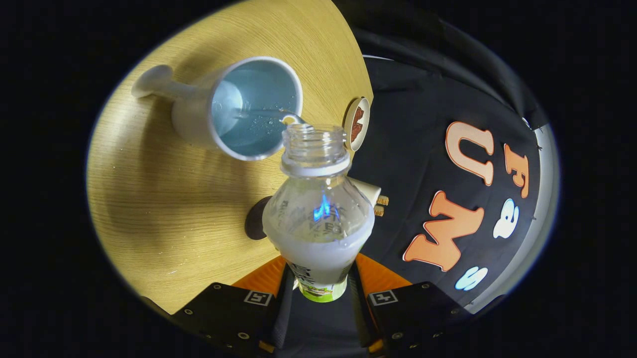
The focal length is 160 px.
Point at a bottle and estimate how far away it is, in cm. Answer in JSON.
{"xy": [317, 212], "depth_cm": 7.6}
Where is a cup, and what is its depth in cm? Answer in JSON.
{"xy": [249, 87], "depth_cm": 12.3}
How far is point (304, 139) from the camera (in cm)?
6.7
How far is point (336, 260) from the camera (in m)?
0.079
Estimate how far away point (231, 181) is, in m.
0.197
